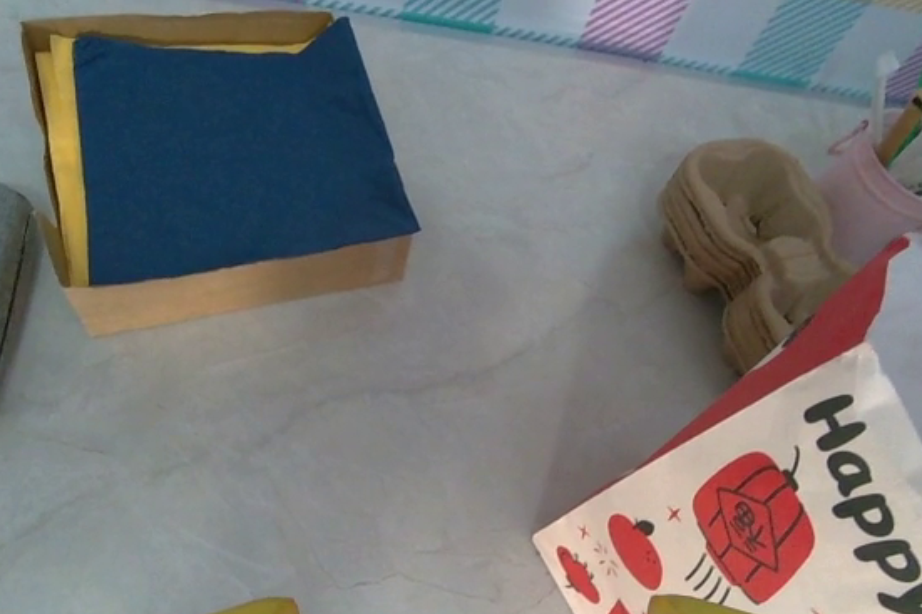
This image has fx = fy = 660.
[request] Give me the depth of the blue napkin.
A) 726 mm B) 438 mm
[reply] B) 438 mm
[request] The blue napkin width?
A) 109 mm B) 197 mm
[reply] B) 197 mm
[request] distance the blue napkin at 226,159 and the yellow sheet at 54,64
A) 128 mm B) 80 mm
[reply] A) 128 mm
